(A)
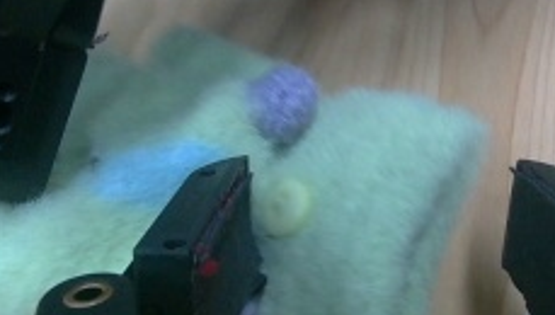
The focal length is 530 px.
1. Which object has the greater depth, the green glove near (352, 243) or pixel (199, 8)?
Pixel (199, 8)
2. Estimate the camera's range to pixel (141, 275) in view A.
7.0 cm
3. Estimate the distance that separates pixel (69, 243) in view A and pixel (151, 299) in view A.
4.5 cm
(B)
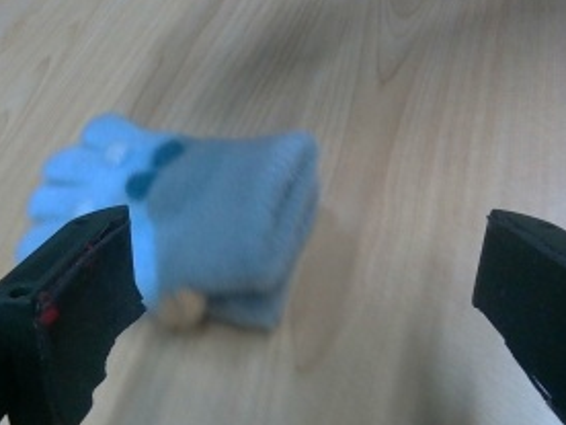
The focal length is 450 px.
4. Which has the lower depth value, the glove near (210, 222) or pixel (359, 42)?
The glove near (210, 222)
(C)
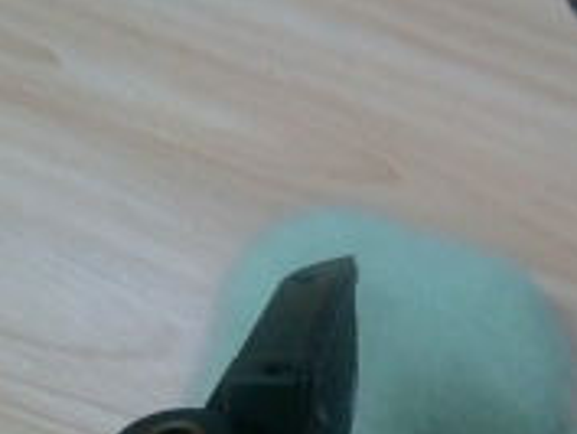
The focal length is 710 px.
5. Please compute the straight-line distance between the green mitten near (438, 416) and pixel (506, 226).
5.4 cm
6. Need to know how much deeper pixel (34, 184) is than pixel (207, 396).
3.7 cm
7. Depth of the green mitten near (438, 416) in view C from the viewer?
13.6 cm
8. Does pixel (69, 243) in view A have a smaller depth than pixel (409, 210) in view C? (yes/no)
Yes
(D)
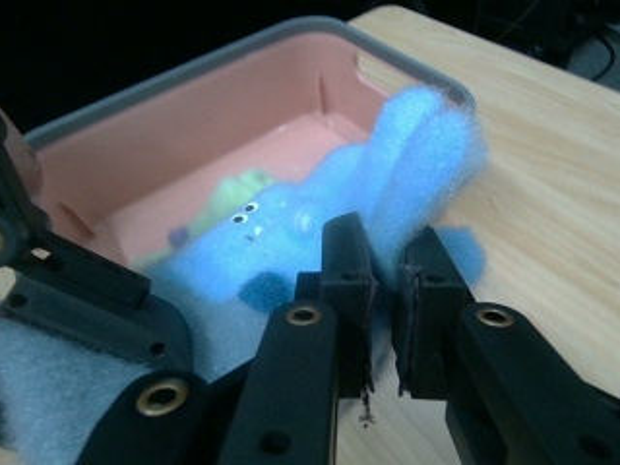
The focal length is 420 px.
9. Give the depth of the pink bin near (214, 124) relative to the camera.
36.0 cm
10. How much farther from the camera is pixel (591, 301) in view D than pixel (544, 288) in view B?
17.1 cm
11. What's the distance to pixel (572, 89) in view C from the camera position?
19.3 cm
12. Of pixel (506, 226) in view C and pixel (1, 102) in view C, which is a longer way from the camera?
Pixel (1, 102) in view C
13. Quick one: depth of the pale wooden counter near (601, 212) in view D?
29.1 cm
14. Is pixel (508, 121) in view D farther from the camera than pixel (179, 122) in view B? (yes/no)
Yes
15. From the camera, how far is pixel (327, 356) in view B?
13.9 cm
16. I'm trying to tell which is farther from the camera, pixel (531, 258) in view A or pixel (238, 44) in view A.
Pixel (238, 44) in view A
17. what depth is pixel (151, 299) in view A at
7.0 cm
